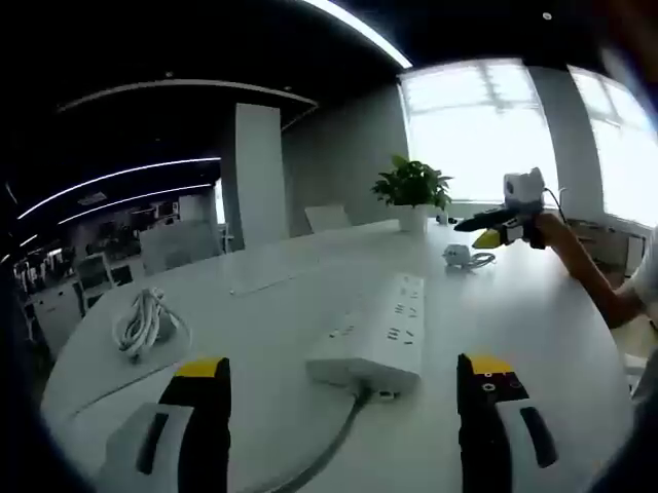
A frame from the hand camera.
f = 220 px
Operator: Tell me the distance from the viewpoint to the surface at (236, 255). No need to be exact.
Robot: 0.79 m
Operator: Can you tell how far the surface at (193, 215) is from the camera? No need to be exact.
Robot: 4.18 m
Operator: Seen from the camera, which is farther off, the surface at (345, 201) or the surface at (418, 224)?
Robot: The surface at (345, 201)
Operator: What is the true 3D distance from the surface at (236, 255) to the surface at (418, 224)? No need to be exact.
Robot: 0.79 m
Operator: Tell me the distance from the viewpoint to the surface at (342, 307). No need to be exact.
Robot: 0.30 m
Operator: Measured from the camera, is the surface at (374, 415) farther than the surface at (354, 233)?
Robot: No
